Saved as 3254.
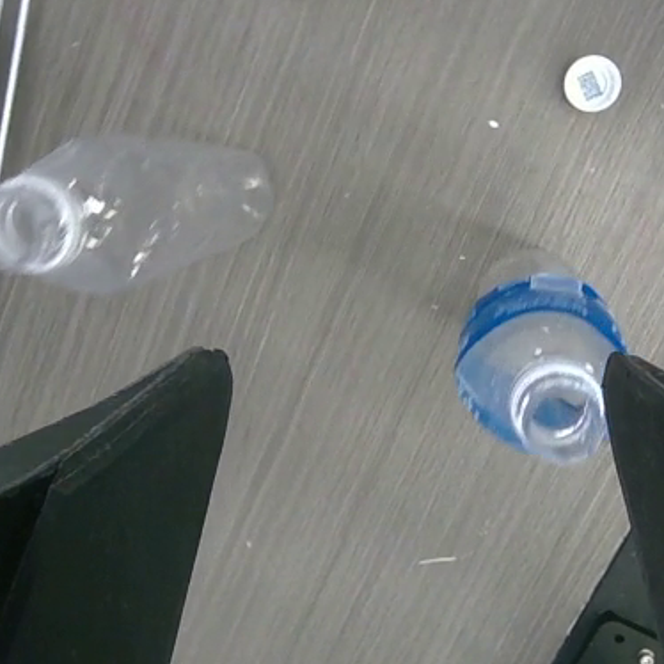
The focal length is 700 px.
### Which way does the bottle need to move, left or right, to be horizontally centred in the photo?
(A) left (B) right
B

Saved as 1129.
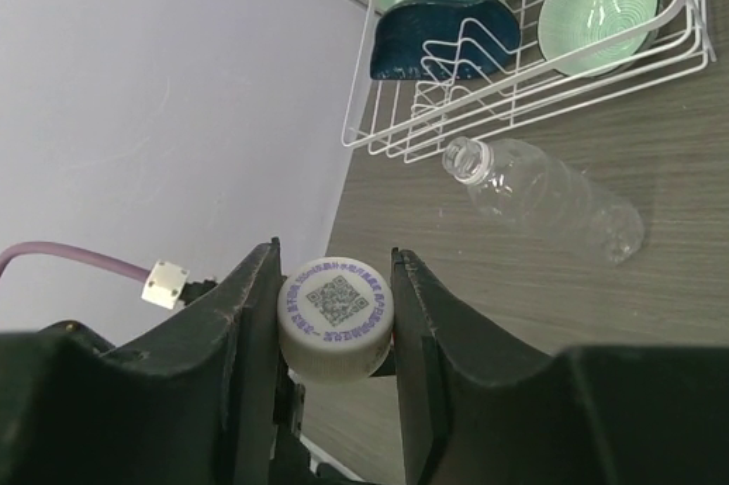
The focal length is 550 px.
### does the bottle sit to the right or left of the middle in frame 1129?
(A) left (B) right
B

